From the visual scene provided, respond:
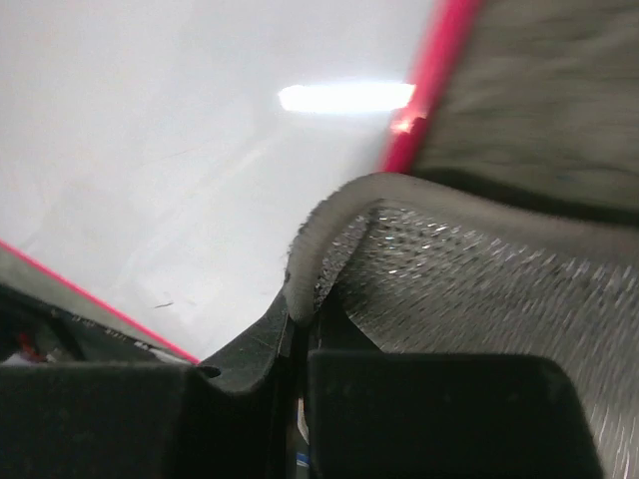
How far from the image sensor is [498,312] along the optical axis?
10.1 cm

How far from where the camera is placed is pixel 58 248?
0.254 m

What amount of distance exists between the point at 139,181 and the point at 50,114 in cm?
4.5

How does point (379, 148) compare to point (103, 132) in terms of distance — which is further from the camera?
point (103, 132)

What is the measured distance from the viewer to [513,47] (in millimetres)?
87

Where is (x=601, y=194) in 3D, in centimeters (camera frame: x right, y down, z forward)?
(6.4, -1.0, 9.6)

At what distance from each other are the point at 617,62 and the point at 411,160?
4.8 centimetres

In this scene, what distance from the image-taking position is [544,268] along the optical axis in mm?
92

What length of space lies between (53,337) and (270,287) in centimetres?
25.8

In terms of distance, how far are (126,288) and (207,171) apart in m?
0.126

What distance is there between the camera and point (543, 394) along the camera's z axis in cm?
3.1

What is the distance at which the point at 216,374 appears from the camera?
0.071m

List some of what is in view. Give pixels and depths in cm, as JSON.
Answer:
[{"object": "grey textured cloth", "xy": [518, 319], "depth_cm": 10.0}]

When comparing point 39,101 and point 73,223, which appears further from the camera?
point 73,223

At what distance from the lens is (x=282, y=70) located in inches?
4.54

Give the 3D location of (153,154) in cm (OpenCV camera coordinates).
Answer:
(-6.1, -3.2, 16.1)

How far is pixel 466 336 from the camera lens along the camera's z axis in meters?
0.108

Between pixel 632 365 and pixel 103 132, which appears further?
pixel 103 132
